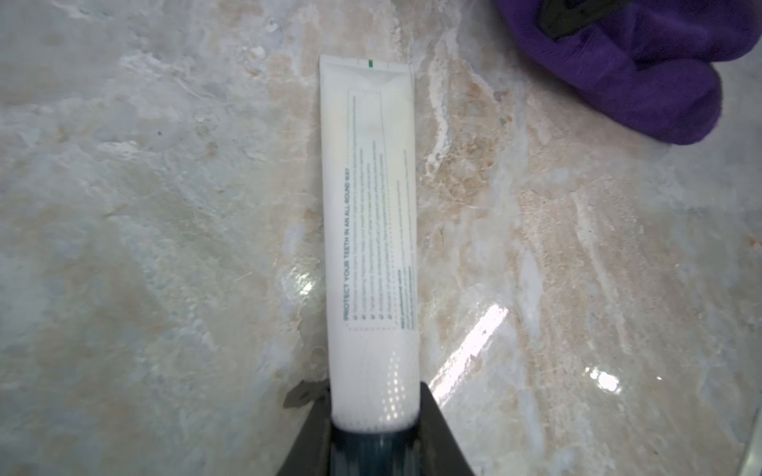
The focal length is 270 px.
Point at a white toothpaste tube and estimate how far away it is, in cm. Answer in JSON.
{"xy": [371, 227], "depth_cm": 10.1}
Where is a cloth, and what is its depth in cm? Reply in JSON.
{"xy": [643, 73], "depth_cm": 14.3}
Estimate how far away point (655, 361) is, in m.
0.13
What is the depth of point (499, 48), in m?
0.15
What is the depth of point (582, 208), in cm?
14.1
